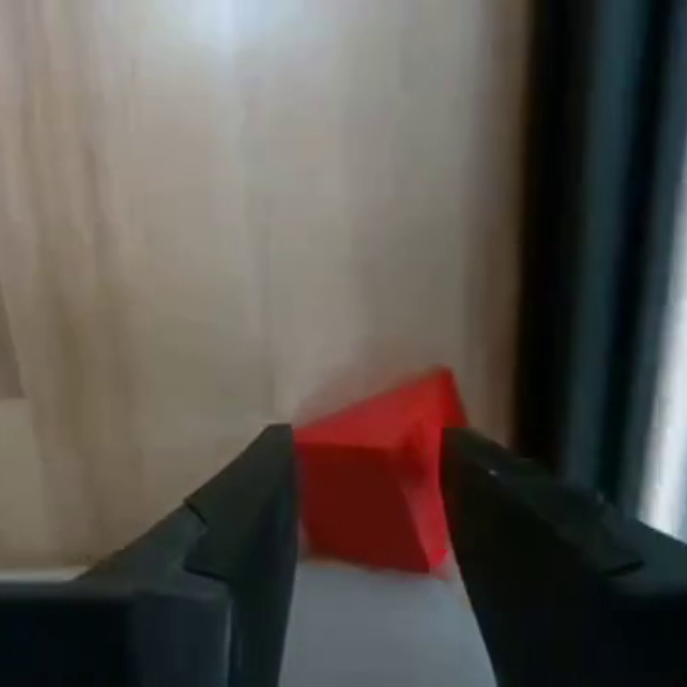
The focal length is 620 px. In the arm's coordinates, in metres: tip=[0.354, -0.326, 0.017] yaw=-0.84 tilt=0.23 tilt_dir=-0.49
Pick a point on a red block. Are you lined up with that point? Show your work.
Red block: pixel (363, 485)
Where the gripper would land: (374, 450)
Offset right in the picture ≈ -0.002 m
Offset up in the picture ≈ -0.008 m
Picture right, in the arm's axes = (cos(yaw), sin(yaw)) = (cos(-0.84), sin(-0.84)) = (0.667, -0.745)
Picture up, in the arm's axes = (-sin(yaw), cos(yaw)) = (0.745, 0.667)
Move = offset right * picture right + offset up * picture up = -0.002 * (0.667, -0.745) + (-0.008) * (0.745, 0.667) = (-0.007, -0.004) m
Target = tip + move = (0.354, -0.326) + (-0.007, -0.004) = (0.347, -0.330) m
Distance to move = sqrt((-0.007)^2 + (-0.004)^2) = 0.008 m
Lined up (within 0.02 m)? 0.008 < 0.02, so yes
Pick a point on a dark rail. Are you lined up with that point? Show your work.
Dark rail: pixel (584, 287)
Where the gripper would land: (374, 450)
Offset right in the picture ≈ 0.042 m
Offset up in the picture ≈ 0.026 m
Picture right, in the arm's axes = (cos(yaw), sin(yaw)) = (cos(-0.84), sin(-0.84)) = (0.667, -0.745)
Picture up, in the arm's axes = (-sin(yaw), cos(yaw)) = (0.745, 0.667)
Move = offset right * picture right + offset up * picture up = 0.042 * (0.667, -0.745) + 0.026 * (0.745, 0.667) = (0.047, -0.014) m
Target = tip + move = (0.354, -0.326) + (0.047, -0.014) = (0.401, -0.340) m
Distance to move = sqrt(0.047^2 + (-0.014)^2) = 0.049 m
Lined up (within 0.02 m)? 0.049 >= 0.02, so no
